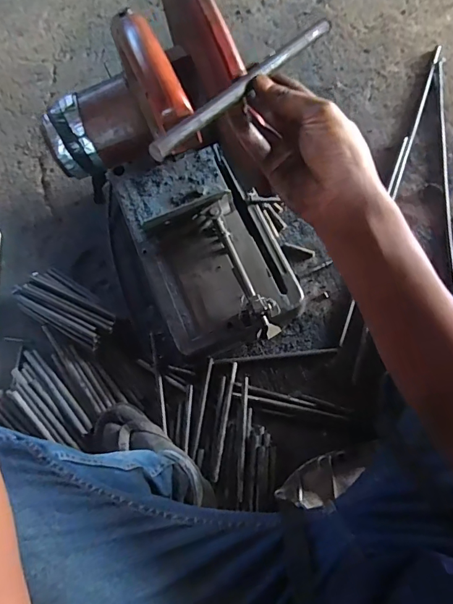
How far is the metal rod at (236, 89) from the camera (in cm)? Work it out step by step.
Edges: (151, 156), (327, 20)
Real size ≈ 16.9 cm
Apparent size = √((327 - 151)² + (156 - 20)²) = 222 px
Focal length ≈ 420 px
Distance from the camera = focal length × real size / apparent size = 420 × 16.9 / 222 = 32.0 cm
